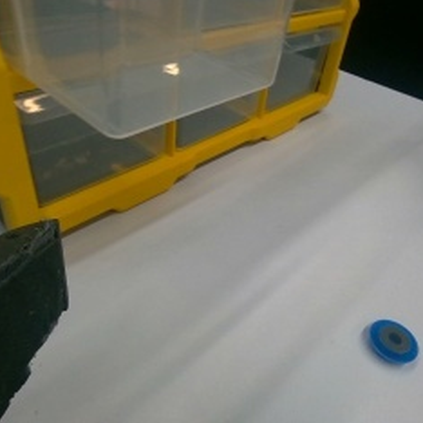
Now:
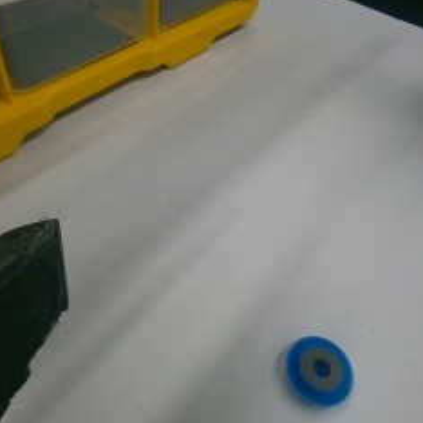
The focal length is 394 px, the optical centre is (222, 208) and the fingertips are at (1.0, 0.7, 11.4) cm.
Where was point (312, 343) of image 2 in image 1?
[387, 323]
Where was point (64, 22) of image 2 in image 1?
[210, 107]
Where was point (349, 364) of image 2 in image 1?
[414, 337]
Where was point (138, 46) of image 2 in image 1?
[249, 123]
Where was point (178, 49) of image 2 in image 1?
[275, 126]
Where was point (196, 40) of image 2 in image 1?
[287, 121]
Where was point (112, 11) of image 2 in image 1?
[237, 100]
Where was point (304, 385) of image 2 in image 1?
[384, 348]
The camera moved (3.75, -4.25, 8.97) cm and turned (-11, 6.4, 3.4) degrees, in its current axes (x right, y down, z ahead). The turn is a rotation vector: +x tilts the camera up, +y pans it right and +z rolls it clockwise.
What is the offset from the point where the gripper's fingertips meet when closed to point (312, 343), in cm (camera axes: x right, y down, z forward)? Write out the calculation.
Same point in image 1: (387, 323)
Lens distortion: small
Without the rotation = (387, 323) rotated by (11, -6.4, -3.4) degrees = (337, 234)
Disparity in y = 234 - 343 = -109 px
Pixels from centre = 234 - 208 = 26 px
Depth = (focal length * move down - pixels from centre * move ahead) / disparity = (394 * (-4.25) - 26 * 8.97) / (-109) = (-1674.5 - 233.22) / (-109) = -1907.72 / (-109) = 17.5 cm
Right of the camera = (x - centre x) * depth / focal length = (312 - 222) * 17.5 / 394 = 4.0 cm
Down from the camera = (y - centre y) * depth / focal length = (343 - 208) * 17.5 / 394 = 6.0 cm
From the fingertips = (right, down, depth) - fingertips = (4.0, 6.0, 17.5) - (1.0, 0.7, 11.4) = (3.0, 5.3, 6.1) cm
Would the fingertips close on that exact spot? no
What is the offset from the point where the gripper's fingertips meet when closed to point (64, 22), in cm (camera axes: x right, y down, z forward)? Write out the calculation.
Same point in image 1: (210, 107)
Lens distortion: small
Without the rotation = (210, 107) rotated by (11, -6.4, -3.4) degrees = (154, 22)
Disparity in x = 154 - 64 = 90 px
Pixels from centre = 154 - 222 = -68 px
Depth = (focal length * move right - pixels from centre * move ahead) / disparity = (394 * 3.75 - (-68) * 8.97) / 90 = (1477.5 - (-609.96)) / 90 = 2087.46 / 90 = 23.2 cm
Right of the camera = (x - centre x) * depth / focal length = (64 - 222) * 23.2 / 394 = -9.3 cm
Down from the camera = (y - centre y) * depth / focal length = (22 - 208) * 23.2 / 394 = -11.0 cm
From the fingertips = (right, down, depth) - fingertips = (-9.3, -11.0, 23.2) - (1.0, 0.7, 11.4) = (-10.3, -11.7, 11.8) cm
Would the fingertips close on that exact spot? no
